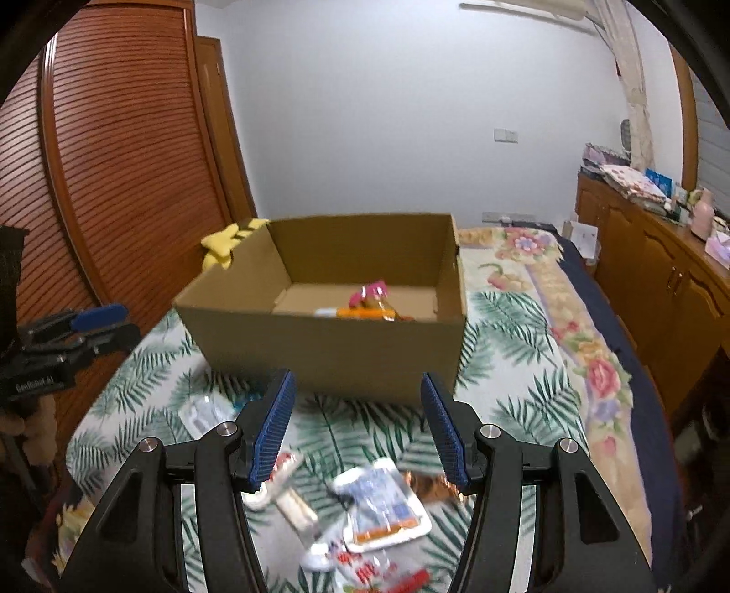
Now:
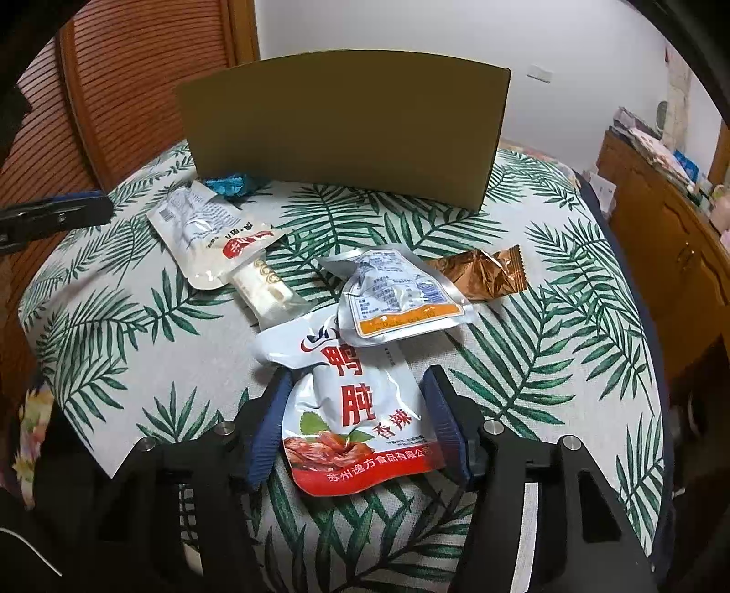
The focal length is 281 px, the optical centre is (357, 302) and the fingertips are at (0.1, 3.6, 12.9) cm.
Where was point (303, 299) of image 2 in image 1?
[325, 517]
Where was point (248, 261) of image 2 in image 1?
[284, 490]
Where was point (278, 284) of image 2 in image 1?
[308, 511]
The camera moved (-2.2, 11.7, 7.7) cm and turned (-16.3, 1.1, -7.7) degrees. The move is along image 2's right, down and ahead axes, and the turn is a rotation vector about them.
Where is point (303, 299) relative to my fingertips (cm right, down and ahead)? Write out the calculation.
In image 1: (325, 517)
Lens distortion: too large to triangulate
Estimated depth: about 14.5 cm
Right of the camera = (x - centre x) * depth / focal length = (303 - 357) * 14.5 / 281 = -2.8 cm
Down from the camera = (y - centre y) * depth / focal length = (299 - 302) * 14.5 / 281 = -0.2 cm
From the fingertips = (right, down, depth) - fingertips = (-2.8, -0.2, 14.5) - (0.1, 3.6, 12.9) = (-2.9, -3.8, 1.6) cm
Between the fingers? no
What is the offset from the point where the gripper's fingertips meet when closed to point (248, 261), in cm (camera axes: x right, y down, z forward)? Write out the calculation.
In image 1: (284, 490)
Lens distortion: too large to triangulate
Estimated depth: about 15.2 cm
Right of the camera: about -6.3 cm
Down from the camera: about -2.4 cm
From the fingertips = (right, down, depth) - fingertips = (-6.3, -2.4, 15.2) - (0.1, 3.6, 12.9) = (-6.4, -6.0, 2.3) cm
Between the fingers? no
